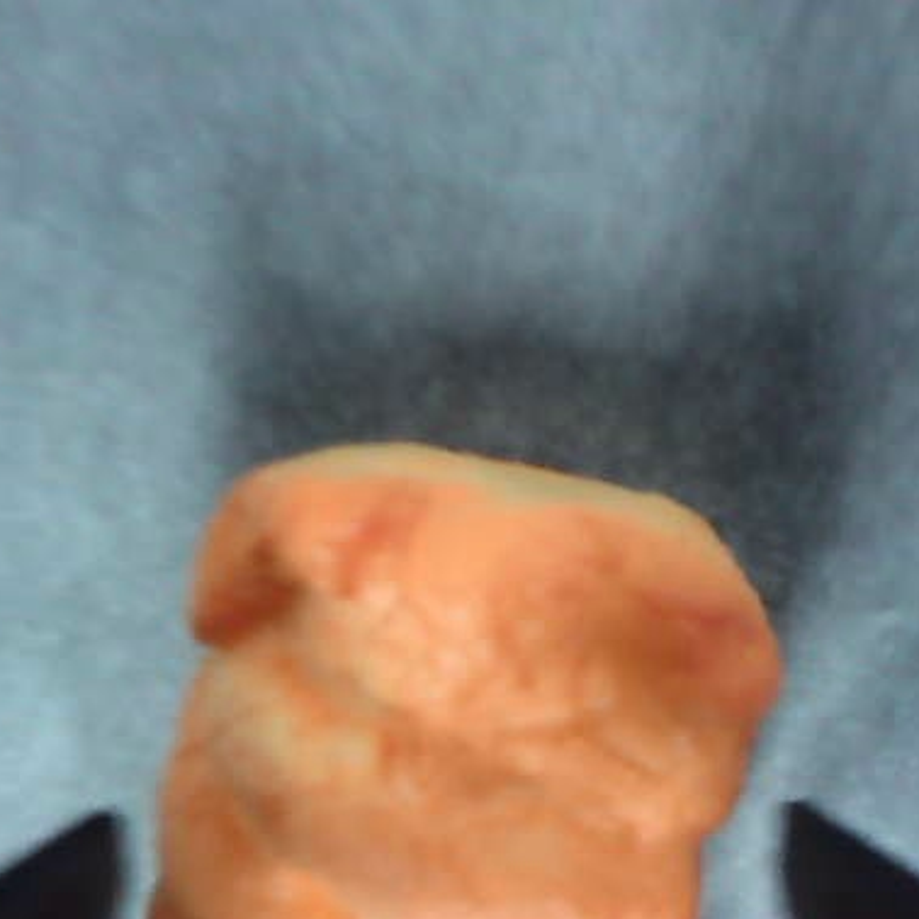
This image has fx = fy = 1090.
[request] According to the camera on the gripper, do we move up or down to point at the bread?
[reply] Up
